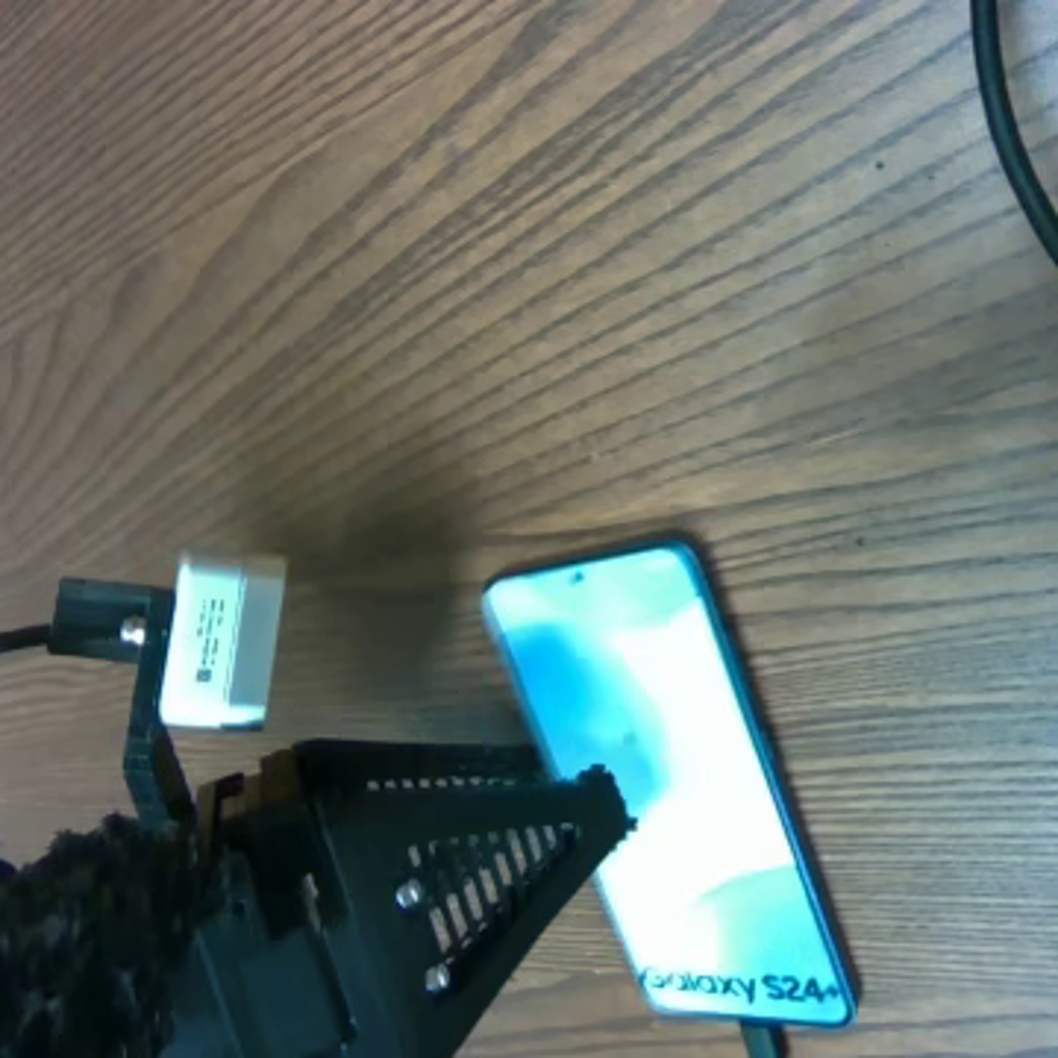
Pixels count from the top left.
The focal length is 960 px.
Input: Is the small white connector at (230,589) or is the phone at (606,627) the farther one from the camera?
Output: the phone
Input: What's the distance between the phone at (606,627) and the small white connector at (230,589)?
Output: 10 centimeters
